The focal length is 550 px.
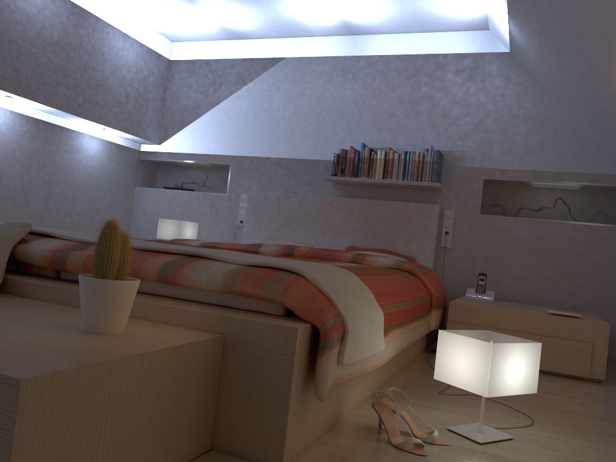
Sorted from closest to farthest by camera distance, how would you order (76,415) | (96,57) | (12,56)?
(76,415)
(12,56)
(96,57)

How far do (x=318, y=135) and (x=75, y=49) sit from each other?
2021mm

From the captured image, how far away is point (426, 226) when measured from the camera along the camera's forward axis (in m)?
4.20

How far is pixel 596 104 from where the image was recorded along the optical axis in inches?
130

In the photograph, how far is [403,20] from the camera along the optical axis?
422 cm

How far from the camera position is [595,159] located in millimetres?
3902

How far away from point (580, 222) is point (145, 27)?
397 centimetres

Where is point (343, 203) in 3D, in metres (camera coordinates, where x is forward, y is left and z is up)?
(4.46, -0.29, 0.22)

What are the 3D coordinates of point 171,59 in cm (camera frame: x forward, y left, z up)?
(530, 132, 166)

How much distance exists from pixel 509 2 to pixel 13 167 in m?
3.61

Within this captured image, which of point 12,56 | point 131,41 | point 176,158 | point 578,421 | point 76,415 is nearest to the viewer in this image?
point 76,415

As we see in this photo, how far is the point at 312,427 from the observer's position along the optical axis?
5.16 feet

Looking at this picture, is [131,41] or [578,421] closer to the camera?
[578,421]

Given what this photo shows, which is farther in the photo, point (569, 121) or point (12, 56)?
point (569, 121)

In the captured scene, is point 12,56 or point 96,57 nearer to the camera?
point 12,56

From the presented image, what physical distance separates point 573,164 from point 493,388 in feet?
9.15

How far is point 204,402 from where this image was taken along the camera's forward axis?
141 cm

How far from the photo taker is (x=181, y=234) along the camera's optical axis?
4.52 meters

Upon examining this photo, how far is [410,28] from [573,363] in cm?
278

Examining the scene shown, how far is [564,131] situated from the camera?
13.1ft

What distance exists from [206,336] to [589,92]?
9.46 ft

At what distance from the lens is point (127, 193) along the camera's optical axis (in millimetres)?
5247

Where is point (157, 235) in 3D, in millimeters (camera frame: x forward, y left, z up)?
(4574, 1252, -41)
